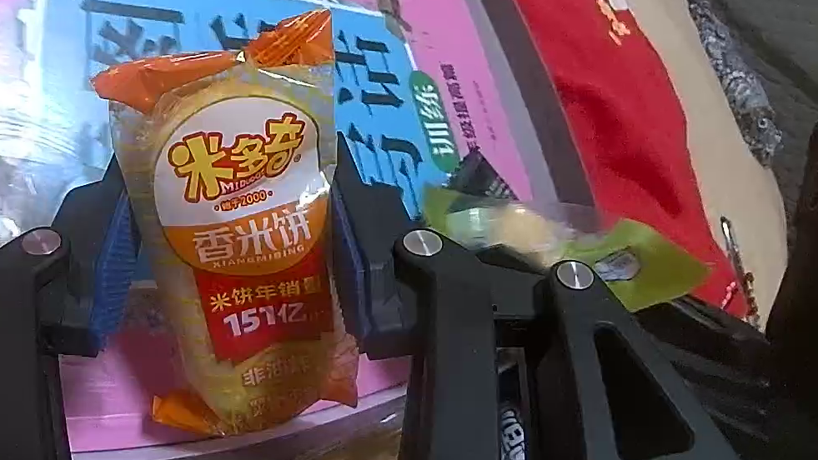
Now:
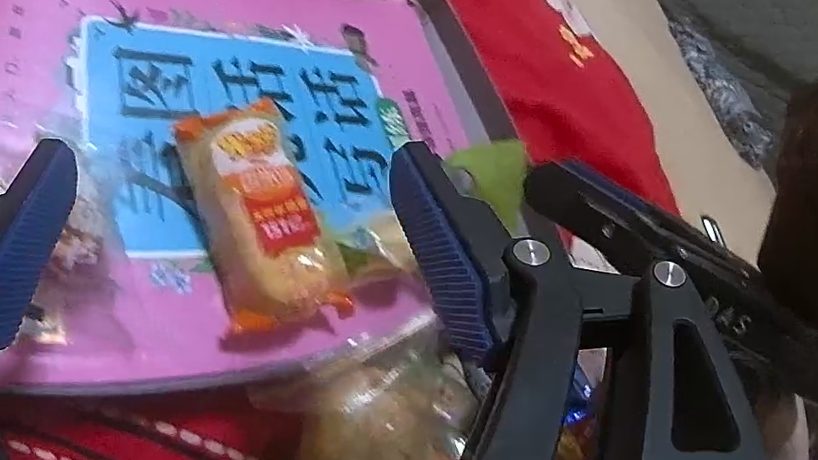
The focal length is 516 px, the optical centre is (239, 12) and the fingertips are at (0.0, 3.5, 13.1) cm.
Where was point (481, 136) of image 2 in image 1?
[525, 123]
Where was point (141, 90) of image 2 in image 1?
[113, 55]
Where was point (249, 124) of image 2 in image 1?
[254, 103]
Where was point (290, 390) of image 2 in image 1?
out of view
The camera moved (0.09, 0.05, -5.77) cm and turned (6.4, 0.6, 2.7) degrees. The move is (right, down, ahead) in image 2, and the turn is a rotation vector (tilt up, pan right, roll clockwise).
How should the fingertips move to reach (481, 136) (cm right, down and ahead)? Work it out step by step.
In image 1: (525, 123)
Lens distortion: too large to triangulate
Estimated depth ≈ 28.8 cm
Right of the camera ≈ 15.0 cm
Down from the camera ≈ 7.7 cm
Offset = (right, down, depth) - fingertips = (15.0, 7.7, 28.8) - (0.0, 3.5, 13.1) = (15.0, 4.2, 15.7) cm
Between the fingers? no
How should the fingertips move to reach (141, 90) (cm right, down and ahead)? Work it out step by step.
In image 1: (113, 55)
Lens distortion: small
Without the rotation = (113, 55) rotated by (-6.4, -0.6, -2.7) degrees = (109, 120)
Parallax in x = 109 - 141 = -32 px
Pixels from centre = 109 - 239 = -130 px
Depth = (focal length · move right - pixels from centre · move ahead) / parallax = (516 · 0.09 - (-130) · (-5.77)) / (-32) = (46.44 - 750.1) / (-32) = -703.66 / (-32) = 22.0 cm
Right of the camera = (x - centre x) · depth / focal length = (141 - 239) · 22.0 / 516 = -4.2 cm
Down from the camera = (y - centre y) · depth / focal length = (90 - 12) · 22.0 / 516 = 3.3 cm
Offset = (right, down, depth) - fingertips = (-4.2, 3.3, 22.0) - (0.0, 3.5, 13.1) = (-4.2, -0.2, 8.9) cm
Between the fingers? no
